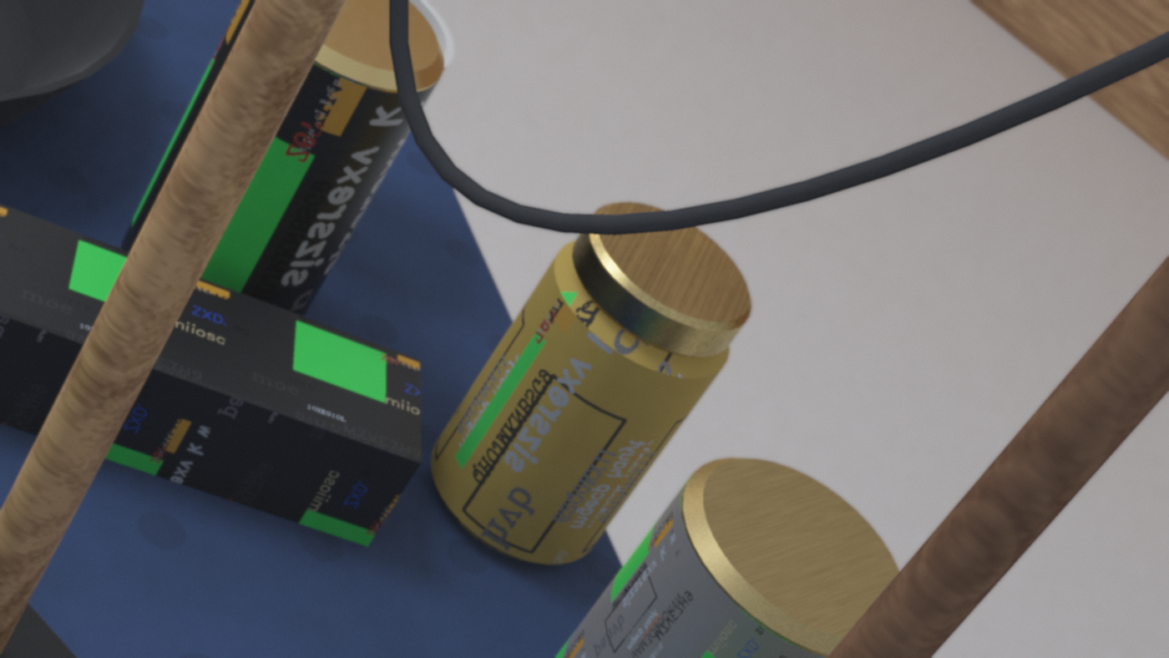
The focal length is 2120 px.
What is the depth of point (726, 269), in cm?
67.6
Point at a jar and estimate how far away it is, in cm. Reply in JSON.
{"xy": [589, 387], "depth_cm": 65.5}
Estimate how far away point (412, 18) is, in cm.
67.9
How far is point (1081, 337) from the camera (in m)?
2.569
